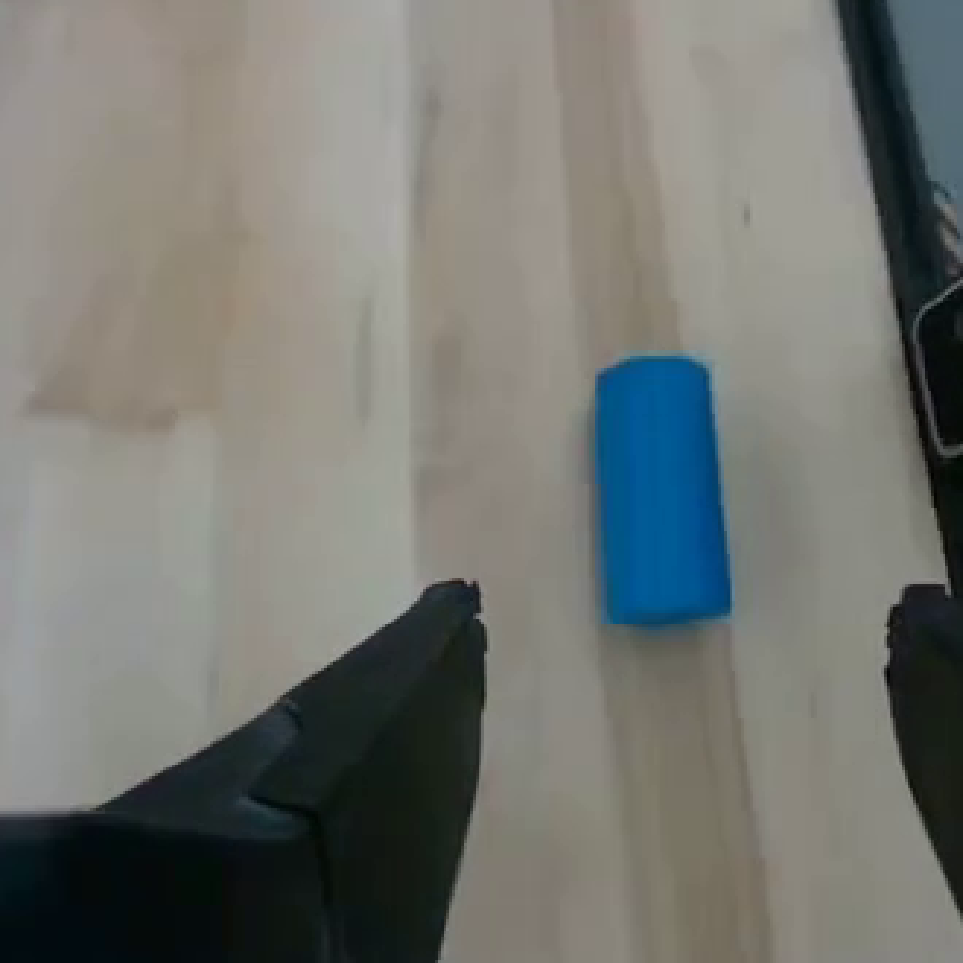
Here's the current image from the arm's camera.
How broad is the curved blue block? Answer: In reality, the curved blue block is 2.8 centimetres wide.
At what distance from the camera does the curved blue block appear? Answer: The curved blue block has a depth from the camera of 22.1 centimetres.
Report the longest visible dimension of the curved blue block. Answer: The actual length of the curved blue block is close to 6.3 centimetres.
